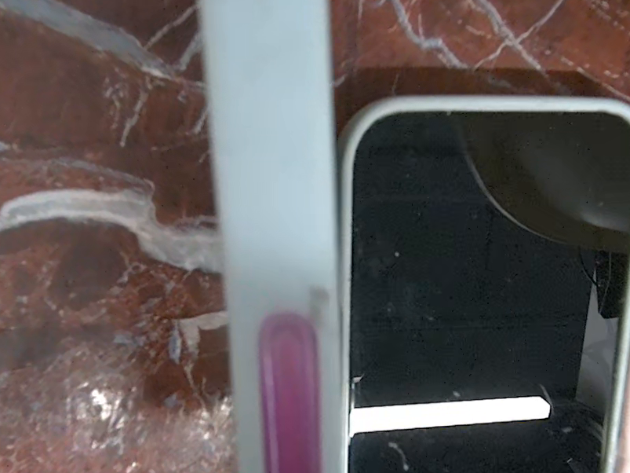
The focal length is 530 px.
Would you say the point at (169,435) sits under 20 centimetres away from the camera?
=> yep
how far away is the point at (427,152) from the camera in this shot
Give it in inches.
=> Around 4.6 inches.
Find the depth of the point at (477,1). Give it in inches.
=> Roughly 4.7 inches from the viewpoint.
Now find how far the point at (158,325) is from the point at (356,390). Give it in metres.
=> Straight line: 0.048 metres.
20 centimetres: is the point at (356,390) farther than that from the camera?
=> nope
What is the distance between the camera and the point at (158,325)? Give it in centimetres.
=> Roughly 12.0 centimetres from the viewpoint.
